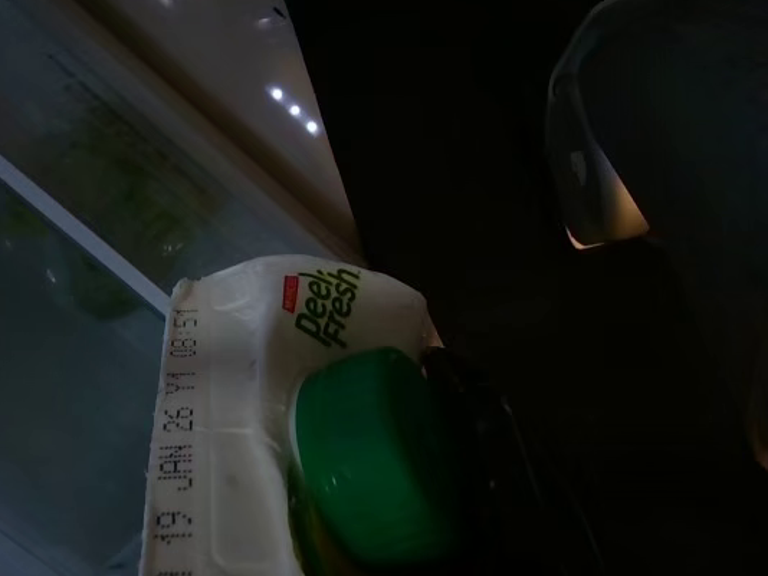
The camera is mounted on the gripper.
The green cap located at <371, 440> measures 2.0 centimetres across.
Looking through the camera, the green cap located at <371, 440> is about 6.9 centimetres away.
